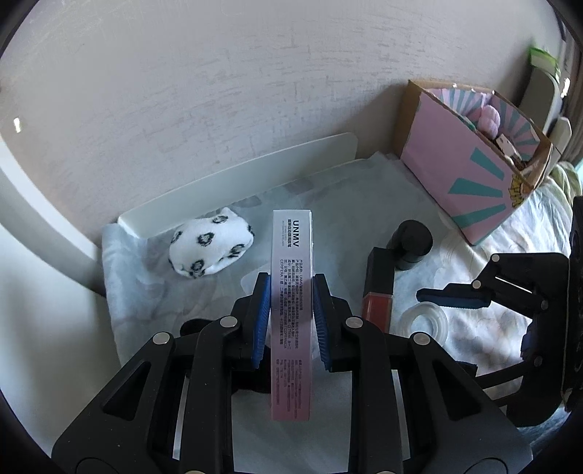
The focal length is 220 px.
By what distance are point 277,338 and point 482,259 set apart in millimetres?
246

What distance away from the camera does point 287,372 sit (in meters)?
0.101

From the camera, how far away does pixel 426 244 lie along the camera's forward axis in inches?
6.71

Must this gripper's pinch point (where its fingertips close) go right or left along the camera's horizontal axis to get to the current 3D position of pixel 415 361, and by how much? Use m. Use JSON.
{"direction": "right", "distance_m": 0.040}

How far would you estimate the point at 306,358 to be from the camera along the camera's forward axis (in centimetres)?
10.4

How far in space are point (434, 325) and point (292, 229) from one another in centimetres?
16.4

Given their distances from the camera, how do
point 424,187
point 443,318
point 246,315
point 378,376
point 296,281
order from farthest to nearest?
point 424,187 > point 443,318 > point 296,281 > point 246,315 > point 378,376

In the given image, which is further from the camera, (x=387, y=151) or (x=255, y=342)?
(x=387, y=151)

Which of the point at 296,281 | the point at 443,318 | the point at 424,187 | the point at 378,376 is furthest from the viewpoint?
the point at 424,187

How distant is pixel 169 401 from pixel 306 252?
97 mm

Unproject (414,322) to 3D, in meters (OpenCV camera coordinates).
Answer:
(0.113, 0.081, 0.172)

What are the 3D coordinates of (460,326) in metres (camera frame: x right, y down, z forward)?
(0.173, 0.095, 0.165)

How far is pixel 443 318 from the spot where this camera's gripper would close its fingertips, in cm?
15.2

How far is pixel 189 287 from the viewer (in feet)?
0.678

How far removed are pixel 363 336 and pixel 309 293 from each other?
0.047 metres

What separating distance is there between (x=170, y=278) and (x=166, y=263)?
18 mm

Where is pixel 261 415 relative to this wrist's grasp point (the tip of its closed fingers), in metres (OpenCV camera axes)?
(-0.026, 0.130, 0.023)

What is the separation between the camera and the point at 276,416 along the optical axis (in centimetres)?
8.9

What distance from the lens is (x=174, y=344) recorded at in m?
0.063

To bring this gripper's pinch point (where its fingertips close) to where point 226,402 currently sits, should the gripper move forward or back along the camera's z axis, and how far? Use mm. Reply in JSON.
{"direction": "back", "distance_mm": 85}

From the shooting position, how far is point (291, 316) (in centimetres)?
10.8

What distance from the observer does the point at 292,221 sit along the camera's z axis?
5.01 inches

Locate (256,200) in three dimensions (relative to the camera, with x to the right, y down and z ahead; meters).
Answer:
(-0.038, -0.037, 0.245)

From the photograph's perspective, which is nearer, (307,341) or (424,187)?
(307,341)

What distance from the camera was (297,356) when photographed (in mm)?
104

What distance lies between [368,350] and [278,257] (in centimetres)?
7.2

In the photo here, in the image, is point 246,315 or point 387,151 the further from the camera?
point 387,151
